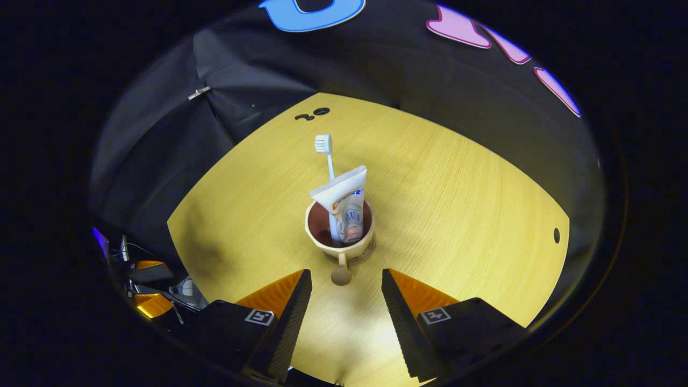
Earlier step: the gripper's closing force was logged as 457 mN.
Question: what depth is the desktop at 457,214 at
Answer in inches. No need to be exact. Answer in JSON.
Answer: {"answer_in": 10}

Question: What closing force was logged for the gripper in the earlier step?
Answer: The logged closing force was 457 mN.

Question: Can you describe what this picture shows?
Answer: A wide-angle view shows a black and orange gripper over a light wooden table, where a cup holds a toothbrush and a tube, with dark material around the table and parts of blue and pink lettering at the top.

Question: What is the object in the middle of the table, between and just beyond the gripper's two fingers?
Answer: It is a cup with a handle, with things standing in it.

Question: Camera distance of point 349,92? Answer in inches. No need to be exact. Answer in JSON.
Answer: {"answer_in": 19}

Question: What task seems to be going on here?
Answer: The gripper seems to be putting toothbrushing items into a cup or about to handle the cup holding them.

